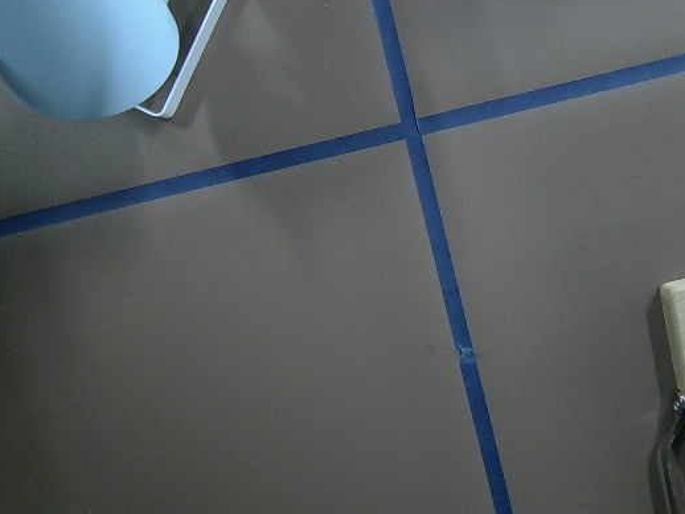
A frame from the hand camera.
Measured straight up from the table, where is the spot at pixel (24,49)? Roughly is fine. 13 cm
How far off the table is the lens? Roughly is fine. 36 cm
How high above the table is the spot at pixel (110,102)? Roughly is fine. 10 cm
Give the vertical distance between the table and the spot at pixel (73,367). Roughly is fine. 0 cm
